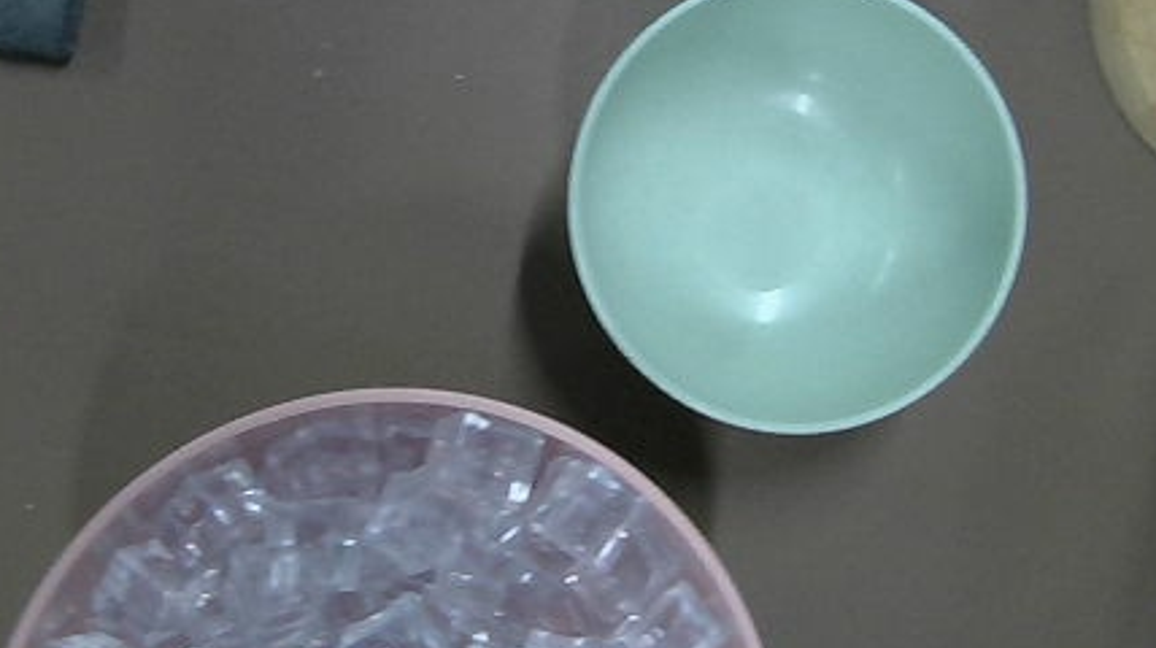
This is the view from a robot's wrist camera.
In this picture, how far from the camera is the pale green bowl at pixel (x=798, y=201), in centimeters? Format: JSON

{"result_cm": 41.0}

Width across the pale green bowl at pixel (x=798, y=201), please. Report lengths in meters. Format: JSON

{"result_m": 0.134}

